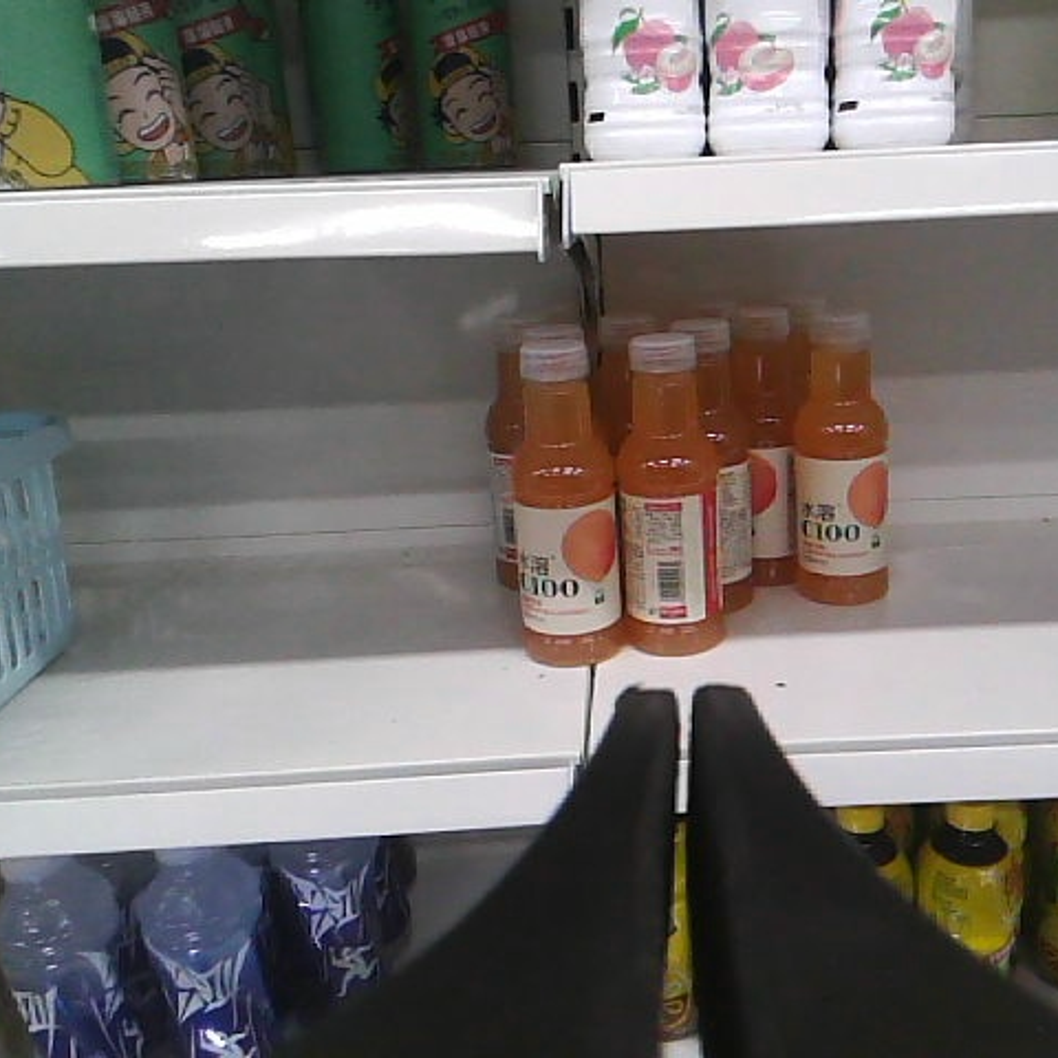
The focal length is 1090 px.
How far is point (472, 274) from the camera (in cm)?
83.4
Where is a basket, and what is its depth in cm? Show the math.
Position in the image: (23, 571)
Endpoints: (24, 415), (24, 686)
Span in the image = 686 - 415 = 271 px
True span: about 17.0 cm
Distance = focal length * true span / span in the image = 1090 * 17.0 / 271 = 68.4 cm
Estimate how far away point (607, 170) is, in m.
0.472
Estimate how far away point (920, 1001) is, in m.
0.063
